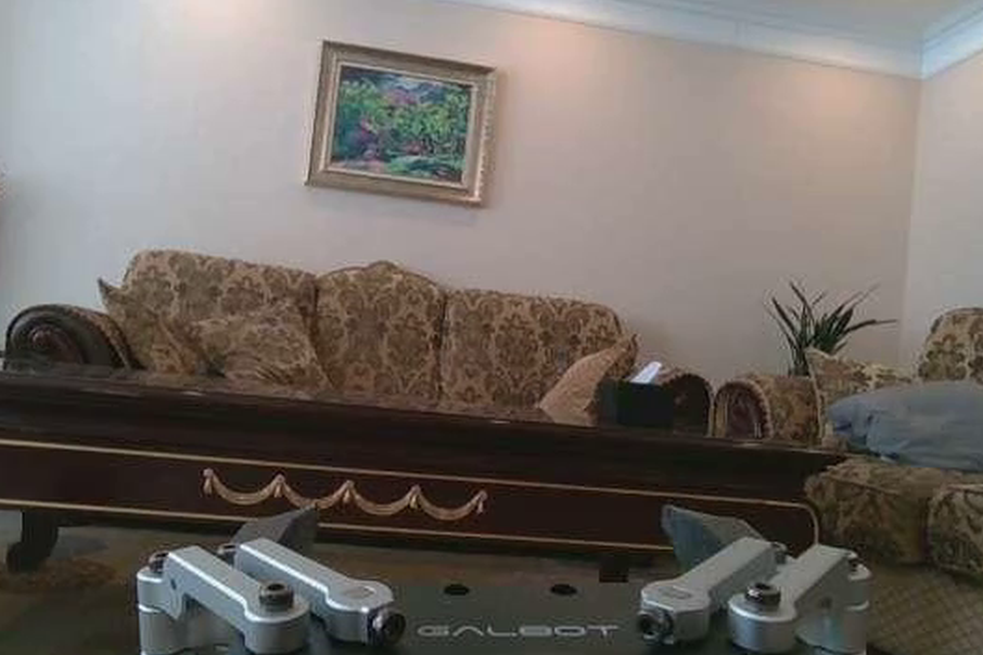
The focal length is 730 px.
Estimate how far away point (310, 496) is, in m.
1.180
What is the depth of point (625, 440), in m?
1.218
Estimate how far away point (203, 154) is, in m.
3.227
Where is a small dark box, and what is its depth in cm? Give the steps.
Pixel: (627, 403)
Edge pixels: (598, 401), (674, 408)
Size in pixels = sqrt((674 - 598)^2 + (408 - 401)^2) = 76 px
True size: about 15.1 cm
Depth = focal length * true size / size in pixels = 730 * 15.1 / 76 = 145.0 cm
